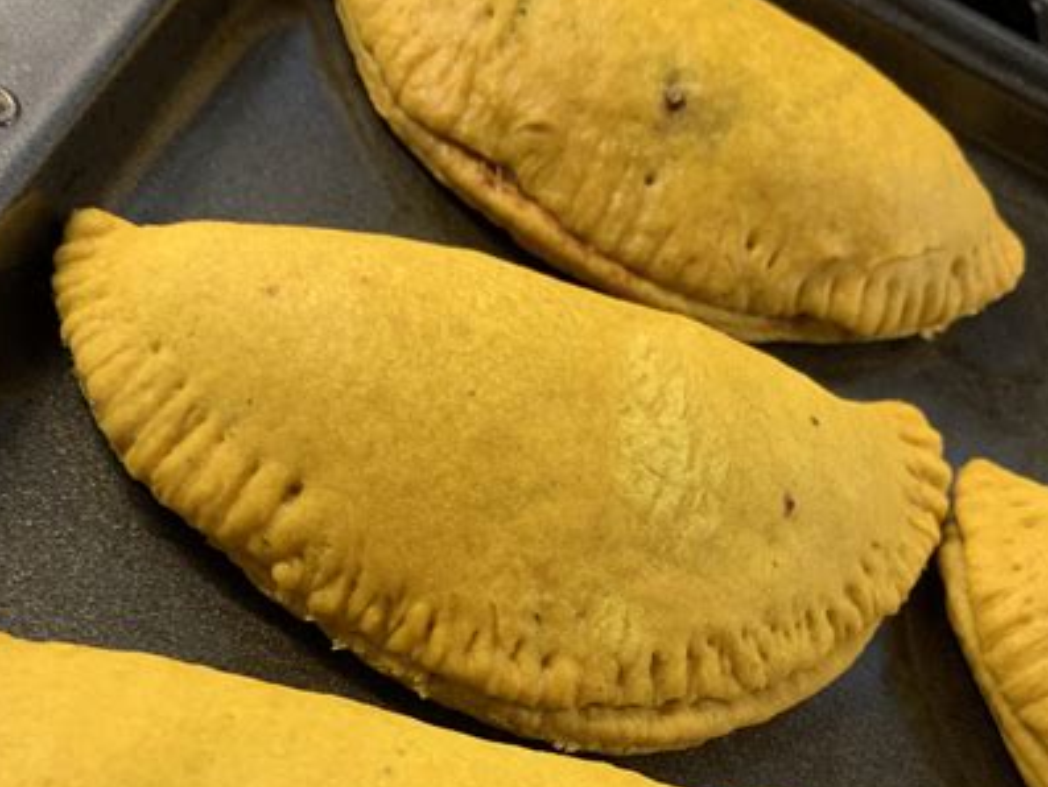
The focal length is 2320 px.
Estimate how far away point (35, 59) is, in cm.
38.5
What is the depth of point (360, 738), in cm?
33.4
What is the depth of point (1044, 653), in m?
0.406
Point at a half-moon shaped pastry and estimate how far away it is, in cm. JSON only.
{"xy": [500, 474], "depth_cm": 36.4}
